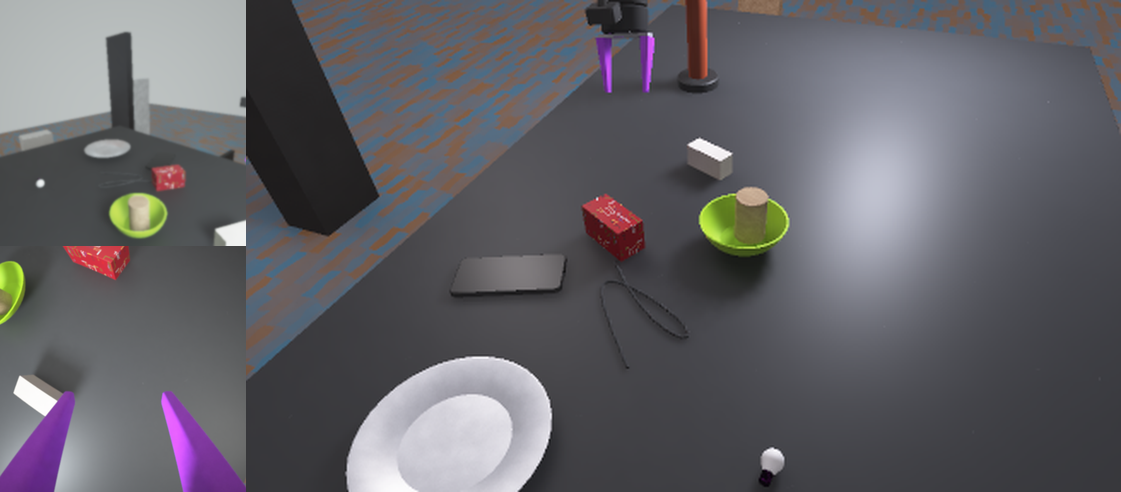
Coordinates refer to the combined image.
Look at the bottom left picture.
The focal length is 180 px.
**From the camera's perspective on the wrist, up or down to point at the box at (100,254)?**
Up

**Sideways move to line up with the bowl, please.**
Left by 219 mm

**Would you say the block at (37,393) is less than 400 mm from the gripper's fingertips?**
Yep

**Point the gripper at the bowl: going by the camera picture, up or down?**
Up

